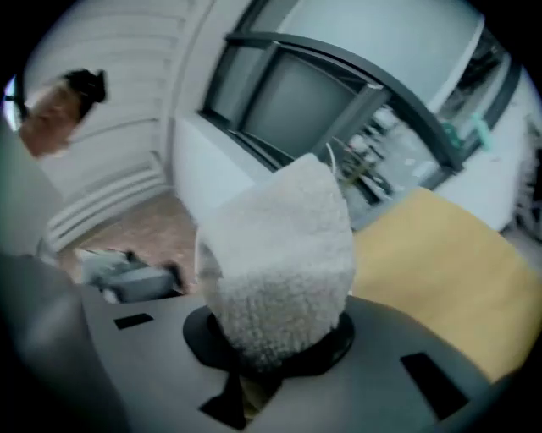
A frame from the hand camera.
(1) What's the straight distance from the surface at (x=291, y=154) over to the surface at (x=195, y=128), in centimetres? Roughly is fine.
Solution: 88 centimetres
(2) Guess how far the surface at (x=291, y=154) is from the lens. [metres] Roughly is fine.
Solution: 1.07 metres
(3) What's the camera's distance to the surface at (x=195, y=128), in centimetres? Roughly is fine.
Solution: 88 centimetres
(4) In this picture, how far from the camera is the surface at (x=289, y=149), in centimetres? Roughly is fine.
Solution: 105 centimetres
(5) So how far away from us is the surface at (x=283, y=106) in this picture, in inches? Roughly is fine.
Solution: 34 inches
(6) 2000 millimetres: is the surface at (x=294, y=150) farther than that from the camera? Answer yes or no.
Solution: no
